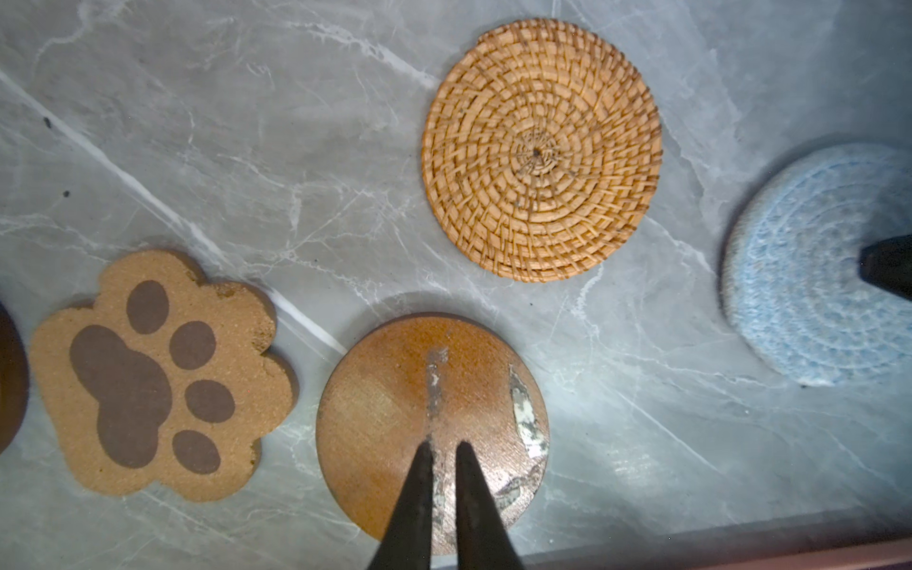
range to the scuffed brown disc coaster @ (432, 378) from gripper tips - 5.3 cm.
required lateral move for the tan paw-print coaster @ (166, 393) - Left.
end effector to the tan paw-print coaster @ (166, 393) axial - 5.5 cm.
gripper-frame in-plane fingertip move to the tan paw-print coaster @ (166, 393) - Left: 13.3 cm, then down: 2.7 cm.
